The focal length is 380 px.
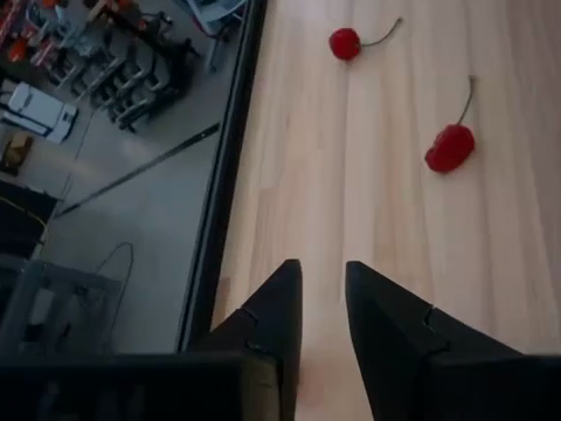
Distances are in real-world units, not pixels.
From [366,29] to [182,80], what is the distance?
3020 millimetres

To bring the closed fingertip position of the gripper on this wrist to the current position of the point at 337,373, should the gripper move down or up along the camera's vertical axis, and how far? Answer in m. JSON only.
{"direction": "down", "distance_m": 0.077}

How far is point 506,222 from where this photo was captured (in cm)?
18.6

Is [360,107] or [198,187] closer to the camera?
[360,107]

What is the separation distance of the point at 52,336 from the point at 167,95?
1.990 metres

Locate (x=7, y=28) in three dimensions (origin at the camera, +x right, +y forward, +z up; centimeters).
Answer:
(-203.1, 284.2, 135.3)

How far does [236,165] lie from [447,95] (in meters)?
0.212

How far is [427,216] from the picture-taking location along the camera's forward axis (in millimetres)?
218

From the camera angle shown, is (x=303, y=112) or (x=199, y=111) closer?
(x=303, y=112)

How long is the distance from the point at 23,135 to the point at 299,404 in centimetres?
690.8

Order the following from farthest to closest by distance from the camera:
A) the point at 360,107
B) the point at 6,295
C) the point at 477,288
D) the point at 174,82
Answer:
the point at 174,82
the point at 6,295
the point at 360,107
the point at 477,288

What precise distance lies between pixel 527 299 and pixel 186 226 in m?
2.166

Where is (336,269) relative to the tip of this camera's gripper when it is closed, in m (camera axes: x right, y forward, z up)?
(0.025, 0.142, -0.019)

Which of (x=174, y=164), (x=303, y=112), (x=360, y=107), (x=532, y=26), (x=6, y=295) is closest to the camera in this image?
(x=532, y=26)

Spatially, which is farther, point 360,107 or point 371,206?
point 360,107

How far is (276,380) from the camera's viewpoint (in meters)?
0.053

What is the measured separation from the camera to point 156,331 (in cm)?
203.4

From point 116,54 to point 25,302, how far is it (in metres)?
1.769

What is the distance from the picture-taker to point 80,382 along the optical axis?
0.116 feet

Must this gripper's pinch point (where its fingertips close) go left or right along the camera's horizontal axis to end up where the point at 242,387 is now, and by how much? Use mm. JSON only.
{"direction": "left", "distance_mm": 16}

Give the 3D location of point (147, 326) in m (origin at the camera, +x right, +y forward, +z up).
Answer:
(-0.740, 2.114, -0.649)

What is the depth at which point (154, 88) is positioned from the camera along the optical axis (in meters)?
2.985

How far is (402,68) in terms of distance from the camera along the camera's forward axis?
275 mm

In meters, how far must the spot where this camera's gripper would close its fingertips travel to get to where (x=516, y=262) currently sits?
0.121

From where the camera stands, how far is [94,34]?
2.644 meters

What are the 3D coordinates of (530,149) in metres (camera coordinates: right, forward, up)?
(0.129, 0.191, 0.032)

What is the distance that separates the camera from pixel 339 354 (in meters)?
0.226
